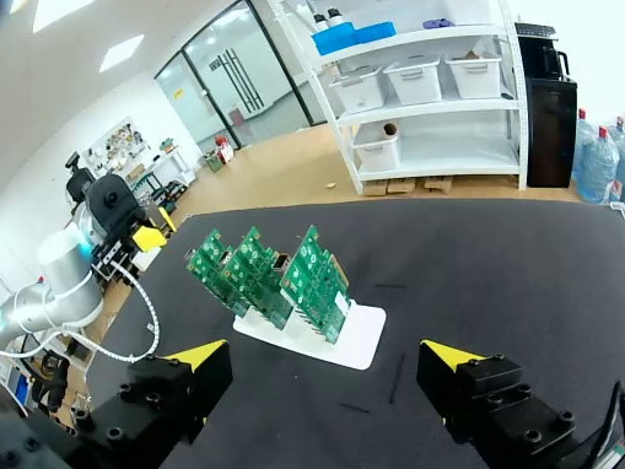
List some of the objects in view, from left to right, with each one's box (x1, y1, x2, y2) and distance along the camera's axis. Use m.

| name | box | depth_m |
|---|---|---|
| green circuit board | [187, 230, 249, 317] | 0.293 |
| green circuit board | [222, 227, 293, 329] | 0.267 |
| green circuit board | [281, 226, 350, 344] | 0.229 |
| blue plastic bin | [312, 23, 359, 55] | 0.972 |
| white storage bin | [329, 66, 386, 114] | 1.244 |
| white metal shelf | [338, 92, 519, 125] | 1.058 |
| white storage bin | [352, 123, 402, 172] | 1.492 |
| white metal shelf | [359, 135, 519, 182] | 1.528 |
| white storage bin | [383, 55, 442, 106] | 1.059 |
| white storage bin | [446, 56, 501, 99] | 0.917 |

